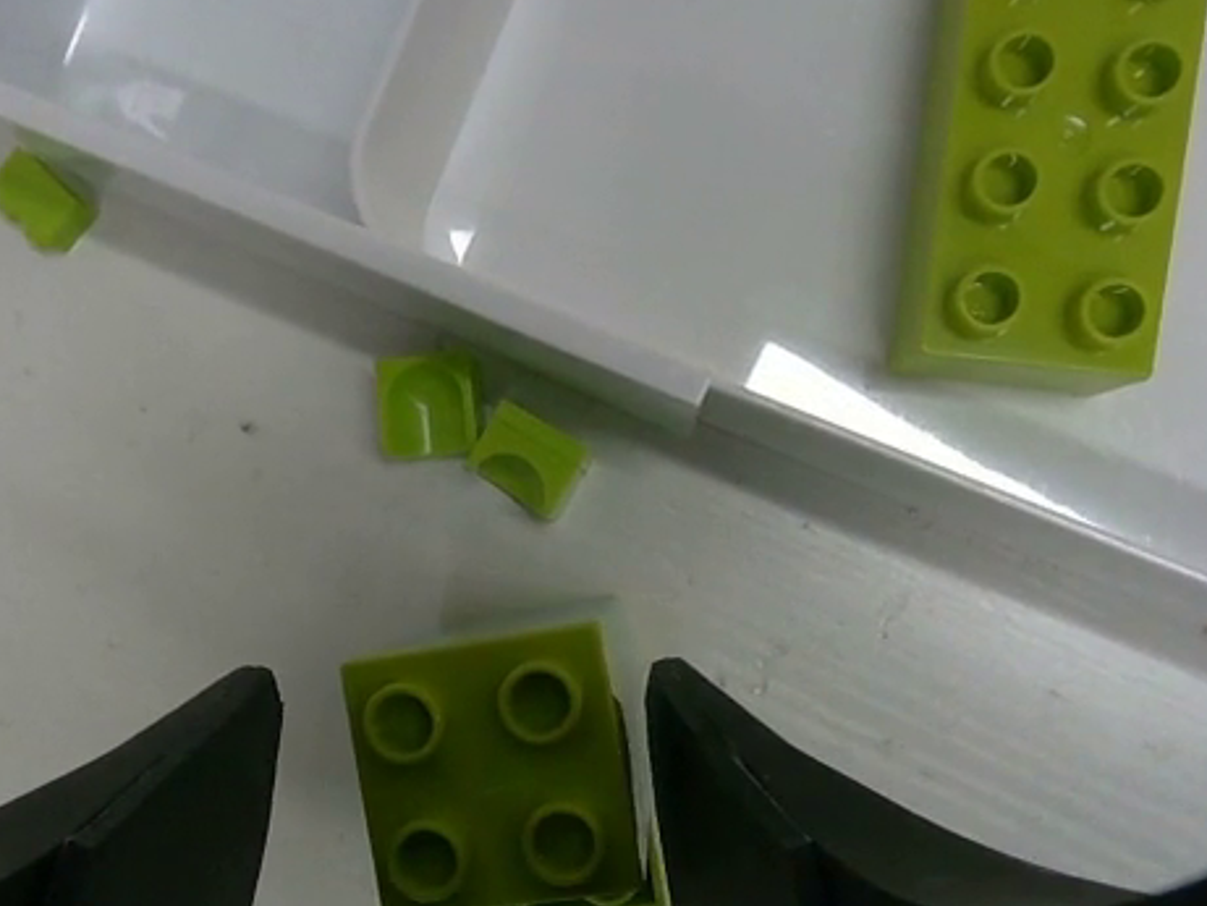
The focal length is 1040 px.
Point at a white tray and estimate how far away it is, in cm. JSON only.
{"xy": [611, 145], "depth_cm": 16.9}
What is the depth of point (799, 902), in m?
0.074
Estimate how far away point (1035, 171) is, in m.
0.137
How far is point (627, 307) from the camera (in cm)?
16.9
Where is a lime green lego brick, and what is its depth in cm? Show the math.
Position in the image: (530, 459)
Endpoints: (483, 436), (574, 487)
Size in pixels = sqrt((574 - 483)**2 + (487 - 436)**2) = 104 px
Real size ~ 1.6 cm
Distance = focal length * real size / size in pixels = 1040 * 1.6 / 104 = 16.0 cm
